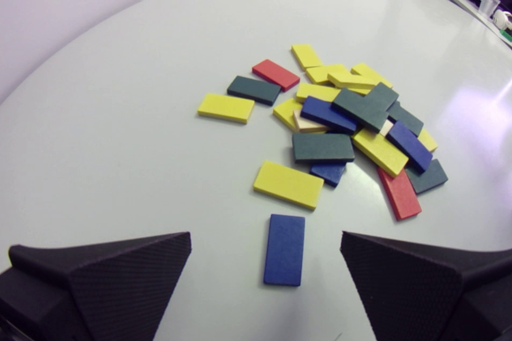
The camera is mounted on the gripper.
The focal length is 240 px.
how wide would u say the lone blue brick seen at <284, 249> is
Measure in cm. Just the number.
2.1
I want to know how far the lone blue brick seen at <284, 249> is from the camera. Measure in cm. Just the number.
13.6
